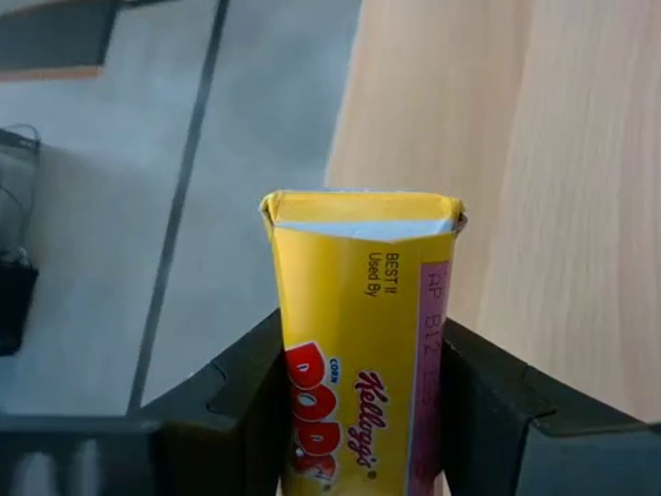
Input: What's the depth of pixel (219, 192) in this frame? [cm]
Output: about 173.8 cm
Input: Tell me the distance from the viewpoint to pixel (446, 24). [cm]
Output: about 25.6 cm
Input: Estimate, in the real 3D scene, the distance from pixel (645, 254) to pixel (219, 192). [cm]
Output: about 166.0 cm
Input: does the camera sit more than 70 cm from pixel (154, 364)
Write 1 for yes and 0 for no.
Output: 1
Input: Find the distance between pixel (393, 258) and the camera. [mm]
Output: about 70 mm
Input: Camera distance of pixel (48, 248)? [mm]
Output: about 2290 mm
